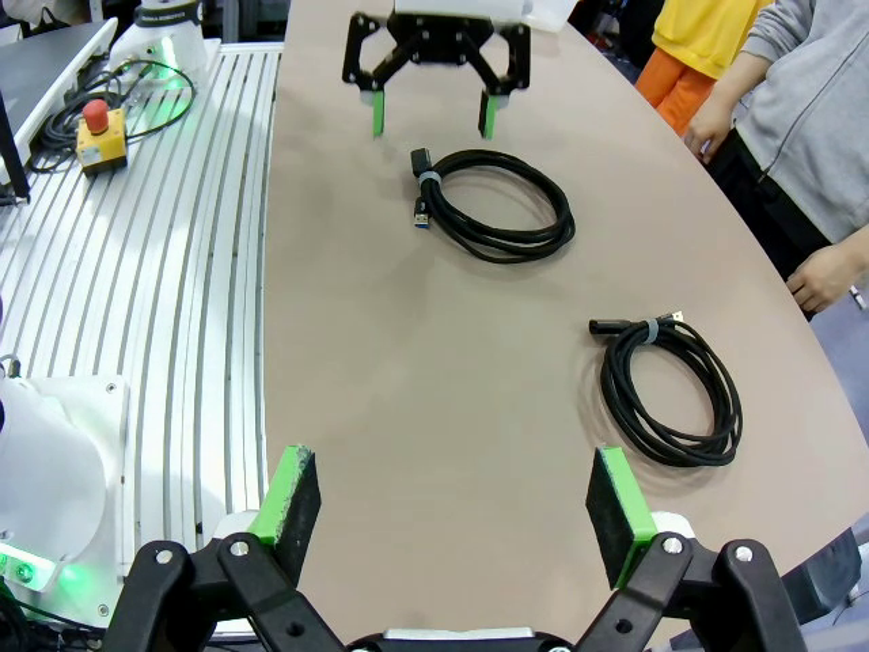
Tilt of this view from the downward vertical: 38 degrees
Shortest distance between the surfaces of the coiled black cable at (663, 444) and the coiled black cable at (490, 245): 7.2 cm
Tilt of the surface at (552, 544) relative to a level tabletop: 0 degrees
